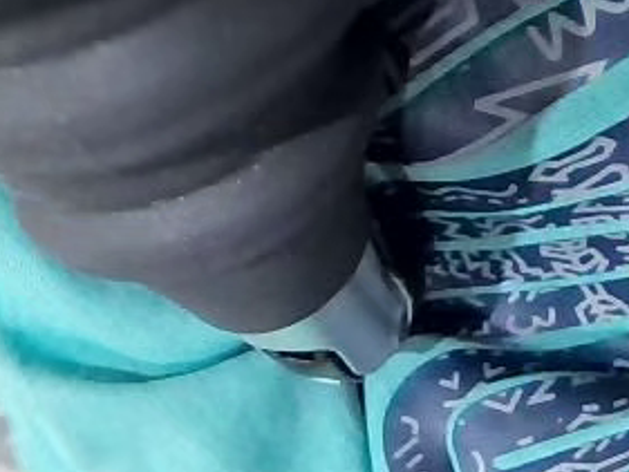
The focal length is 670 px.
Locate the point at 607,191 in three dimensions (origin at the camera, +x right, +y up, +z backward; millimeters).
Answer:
(41, 6, -93)

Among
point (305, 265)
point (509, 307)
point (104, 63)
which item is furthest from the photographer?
point (509, 307)

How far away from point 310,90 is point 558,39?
0.133 ft

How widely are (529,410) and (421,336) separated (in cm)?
2.1

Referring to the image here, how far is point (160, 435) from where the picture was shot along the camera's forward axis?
0.113 m

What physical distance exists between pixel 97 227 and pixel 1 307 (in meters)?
0.050

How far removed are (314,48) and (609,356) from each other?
0.069 m

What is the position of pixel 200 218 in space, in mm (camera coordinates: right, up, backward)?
(-11, 2, -69)

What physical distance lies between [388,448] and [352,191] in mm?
52

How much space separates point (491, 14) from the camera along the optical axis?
90mm

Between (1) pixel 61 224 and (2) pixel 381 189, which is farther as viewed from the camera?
(2) pixel 381 189

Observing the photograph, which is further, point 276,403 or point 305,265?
point 276,403

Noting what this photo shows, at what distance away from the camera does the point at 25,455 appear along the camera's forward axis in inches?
4.89

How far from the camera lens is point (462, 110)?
95 millimetres

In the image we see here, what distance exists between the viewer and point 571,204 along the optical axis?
9.6 cm

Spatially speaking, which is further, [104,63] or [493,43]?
[493,43]

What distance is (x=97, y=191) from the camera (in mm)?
68

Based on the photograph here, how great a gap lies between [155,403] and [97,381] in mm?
10

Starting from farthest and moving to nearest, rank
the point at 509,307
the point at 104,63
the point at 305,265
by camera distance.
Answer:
the point at 509,307 > the point at 305,265 > the point at 104,63

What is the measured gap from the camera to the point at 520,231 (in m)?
0.101

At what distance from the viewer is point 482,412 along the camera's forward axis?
104 millimetres

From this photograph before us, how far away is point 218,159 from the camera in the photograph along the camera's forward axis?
0.066 m

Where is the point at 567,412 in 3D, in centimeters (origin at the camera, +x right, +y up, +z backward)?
(3.8, -2.7, -9.9)
